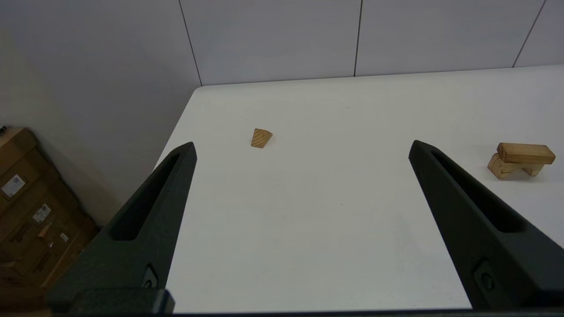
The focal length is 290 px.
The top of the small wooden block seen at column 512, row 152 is 0.050 m above the table.
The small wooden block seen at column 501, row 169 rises 0.029 m from the table.
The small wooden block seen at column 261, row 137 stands 0.019 m high.
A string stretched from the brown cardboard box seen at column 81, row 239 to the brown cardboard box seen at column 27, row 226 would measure 0.271 m.
